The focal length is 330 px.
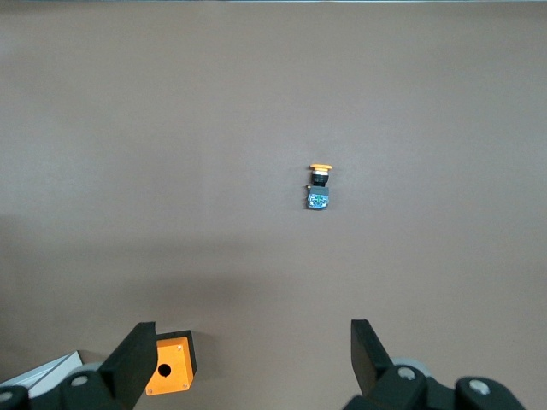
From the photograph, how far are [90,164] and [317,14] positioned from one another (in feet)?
1.615

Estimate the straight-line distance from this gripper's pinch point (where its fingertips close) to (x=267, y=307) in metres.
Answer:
0.460

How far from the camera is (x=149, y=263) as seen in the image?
601 millimetres

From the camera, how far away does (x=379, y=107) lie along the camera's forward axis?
1.961ft

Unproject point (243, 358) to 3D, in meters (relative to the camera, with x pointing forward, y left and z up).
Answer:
(0.609, 0.060, -0.281)

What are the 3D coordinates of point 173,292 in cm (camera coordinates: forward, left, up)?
(60.3, 18.7, -15.8)

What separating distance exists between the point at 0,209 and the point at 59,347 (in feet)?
0.896

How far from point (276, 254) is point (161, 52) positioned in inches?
16.46

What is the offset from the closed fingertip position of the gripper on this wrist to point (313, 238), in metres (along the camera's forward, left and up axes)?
(0.440, -0.080, 0.001)

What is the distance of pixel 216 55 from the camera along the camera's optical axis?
59.1 centimetres

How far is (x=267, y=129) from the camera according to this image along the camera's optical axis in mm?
597

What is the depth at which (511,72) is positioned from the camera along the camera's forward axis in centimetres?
59.8

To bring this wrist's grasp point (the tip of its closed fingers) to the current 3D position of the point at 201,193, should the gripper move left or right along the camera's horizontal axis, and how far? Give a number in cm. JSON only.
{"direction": "left", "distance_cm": 12.3}

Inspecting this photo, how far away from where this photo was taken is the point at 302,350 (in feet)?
2.000

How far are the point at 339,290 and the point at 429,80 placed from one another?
41.7 cm

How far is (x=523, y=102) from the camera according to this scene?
0.601 meters

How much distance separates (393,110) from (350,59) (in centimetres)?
12.1

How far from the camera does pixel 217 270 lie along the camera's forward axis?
0.603 metres

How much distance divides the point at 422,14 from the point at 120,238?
0.684 metres

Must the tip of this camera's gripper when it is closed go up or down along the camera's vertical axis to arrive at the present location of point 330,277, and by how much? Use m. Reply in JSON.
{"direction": "down", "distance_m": 0.070}

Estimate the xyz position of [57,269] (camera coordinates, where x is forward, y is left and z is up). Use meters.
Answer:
(0.599, 0.398, -0.116)

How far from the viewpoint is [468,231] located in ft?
1.991
